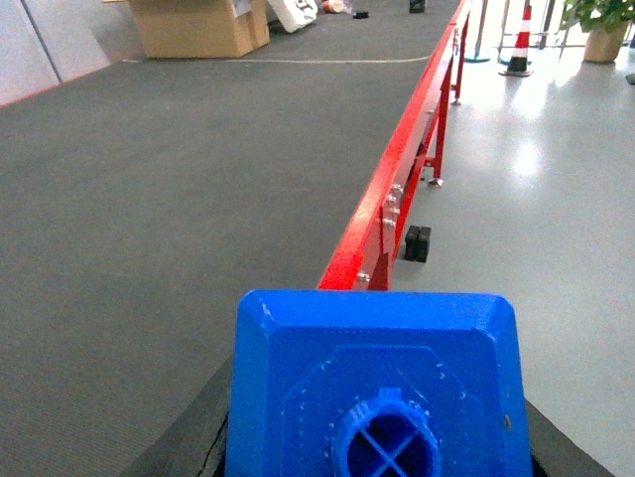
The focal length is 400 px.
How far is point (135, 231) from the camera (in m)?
0.61
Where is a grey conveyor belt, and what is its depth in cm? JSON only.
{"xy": [171, 188], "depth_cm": 71.2}
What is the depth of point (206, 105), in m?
1.06
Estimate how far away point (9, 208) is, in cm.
69.5
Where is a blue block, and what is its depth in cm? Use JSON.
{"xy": [355, 385], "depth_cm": 6.3}
